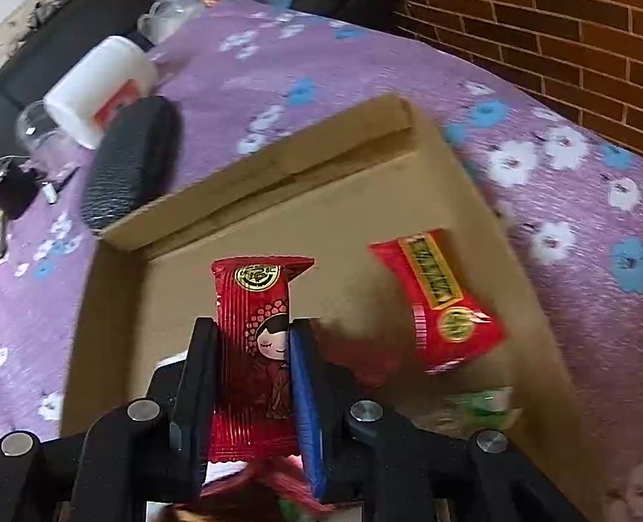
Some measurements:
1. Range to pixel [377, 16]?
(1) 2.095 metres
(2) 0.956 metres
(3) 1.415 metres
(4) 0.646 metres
2
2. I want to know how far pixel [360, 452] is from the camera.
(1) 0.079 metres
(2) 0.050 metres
1
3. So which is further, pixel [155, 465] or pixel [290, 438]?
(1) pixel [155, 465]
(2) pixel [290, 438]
2
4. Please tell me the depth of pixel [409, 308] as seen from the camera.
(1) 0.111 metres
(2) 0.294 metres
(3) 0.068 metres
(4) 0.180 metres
4
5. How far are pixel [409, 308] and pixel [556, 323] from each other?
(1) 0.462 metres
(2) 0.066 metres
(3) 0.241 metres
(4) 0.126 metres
2
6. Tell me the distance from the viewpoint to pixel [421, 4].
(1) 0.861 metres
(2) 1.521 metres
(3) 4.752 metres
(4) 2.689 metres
1
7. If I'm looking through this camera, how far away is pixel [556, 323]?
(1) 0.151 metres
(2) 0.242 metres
1
